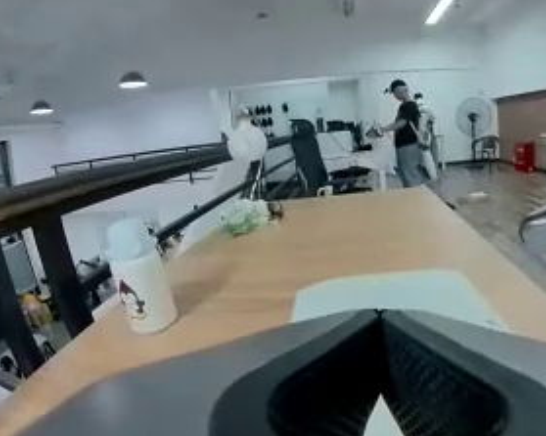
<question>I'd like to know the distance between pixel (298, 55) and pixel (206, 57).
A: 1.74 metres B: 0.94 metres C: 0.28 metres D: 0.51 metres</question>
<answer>A</answer>
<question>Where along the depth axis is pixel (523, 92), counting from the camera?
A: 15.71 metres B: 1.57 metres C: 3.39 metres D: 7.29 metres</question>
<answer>C</answer>
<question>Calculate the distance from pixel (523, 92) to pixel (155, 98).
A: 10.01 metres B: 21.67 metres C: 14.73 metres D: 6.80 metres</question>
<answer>D</answer>
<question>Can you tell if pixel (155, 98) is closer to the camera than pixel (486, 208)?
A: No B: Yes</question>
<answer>A</answer>
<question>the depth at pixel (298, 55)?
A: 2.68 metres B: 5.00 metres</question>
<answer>B</answer>
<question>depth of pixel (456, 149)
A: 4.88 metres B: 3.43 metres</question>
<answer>A</answer>
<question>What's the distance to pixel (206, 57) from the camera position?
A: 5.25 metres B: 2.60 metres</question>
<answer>A</answer>
